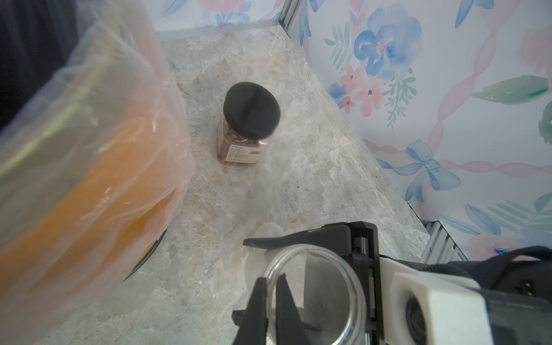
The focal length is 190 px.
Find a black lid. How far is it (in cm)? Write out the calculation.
Position in the image: (251, 109)
Edge pixels: (225, 98), (277, 124)
Size in the image = √((277 − 225)² + (124 − 98)²) = 58 px
Actual size ≈ 8.2 cm
Distance = focal length × actual size / size in the image = 190 × 8.2 / 58 = 26.9 cm
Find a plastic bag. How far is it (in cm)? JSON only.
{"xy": [98, 163], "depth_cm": 7.4}
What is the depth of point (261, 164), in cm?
38.8
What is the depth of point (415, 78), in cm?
44.4
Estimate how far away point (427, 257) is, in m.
0.485
